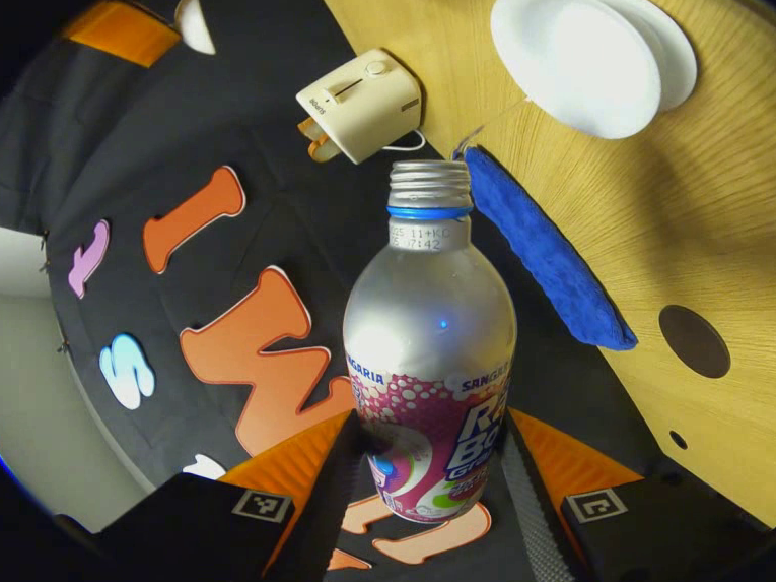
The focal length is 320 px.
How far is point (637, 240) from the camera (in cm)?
22.6
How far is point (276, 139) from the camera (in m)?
0.559
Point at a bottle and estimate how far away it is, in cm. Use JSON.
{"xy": [431, 311], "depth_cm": 8.8}
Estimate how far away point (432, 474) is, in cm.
10.7
